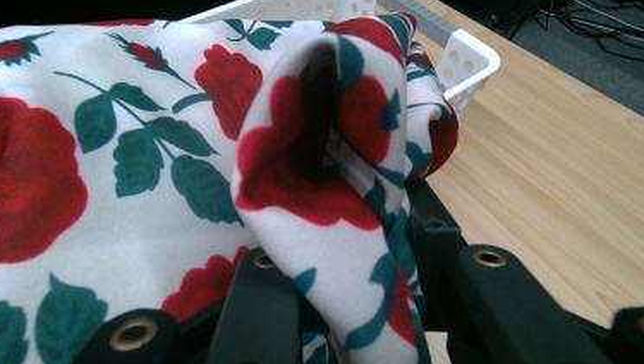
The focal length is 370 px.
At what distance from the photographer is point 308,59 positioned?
6.7 cm

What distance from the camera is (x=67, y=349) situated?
75 millimetres

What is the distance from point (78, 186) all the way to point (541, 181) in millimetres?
300

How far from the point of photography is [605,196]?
277 mm

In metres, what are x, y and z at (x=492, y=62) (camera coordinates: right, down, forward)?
(0.115, -0.081, 0.249)

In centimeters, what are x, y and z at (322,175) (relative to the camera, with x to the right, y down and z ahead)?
(0.0, -0.1, 8.2)

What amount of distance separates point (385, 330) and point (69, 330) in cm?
6.4

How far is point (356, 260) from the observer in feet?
0.224

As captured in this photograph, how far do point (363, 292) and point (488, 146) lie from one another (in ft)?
0.904

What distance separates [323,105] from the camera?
0.075 meters

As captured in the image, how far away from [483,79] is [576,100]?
6.19 inches

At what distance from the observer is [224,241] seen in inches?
3.61

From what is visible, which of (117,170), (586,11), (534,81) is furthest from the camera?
(586,11)

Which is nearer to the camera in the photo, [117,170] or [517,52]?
[117,170]

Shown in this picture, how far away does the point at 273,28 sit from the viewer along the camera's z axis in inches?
5.83

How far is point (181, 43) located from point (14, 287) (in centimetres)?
9.2

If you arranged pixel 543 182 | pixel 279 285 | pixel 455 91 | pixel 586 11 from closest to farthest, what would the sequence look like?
pixel 279 285 → pixel 455 91 → pixel 543 182 → pixel 586 11

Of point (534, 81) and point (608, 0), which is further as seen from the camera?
point (608, 0)

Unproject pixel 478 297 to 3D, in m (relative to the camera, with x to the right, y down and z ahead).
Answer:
(0.026, 0.019, 0.062)

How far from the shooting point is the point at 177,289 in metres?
0.086

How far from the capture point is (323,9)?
0.336 metres

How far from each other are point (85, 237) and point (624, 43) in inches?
77.69

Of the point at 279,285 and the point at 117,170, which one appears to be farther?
the point at 117,170
